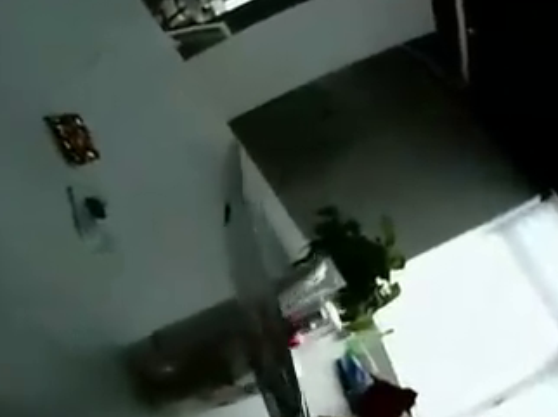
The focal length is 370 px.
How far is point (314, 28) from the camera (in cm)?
254.6
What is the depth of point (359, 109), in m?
3.39
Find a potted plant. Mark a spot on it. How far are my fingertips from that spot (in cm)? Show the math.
Where the fingertips would meet: at (288, 394), depth ~ 12.4 cm
Potted plant: at (366, 260), depth ~ 108.3 cm
Ahead = object depth - fingertip depth = 108.3 - 12.4 = 95.9 cm
Right of the fingertips ~ 21.2 cm
Down from the fingertips ~ -2.7 cm
Distance = sqrt(ahead**2 + right**2 + down**2) = sqrt(95.9**2 + 21.2**2 + (-2.7)**2) = 98.3 cm
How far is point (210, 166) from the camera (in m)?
0.79
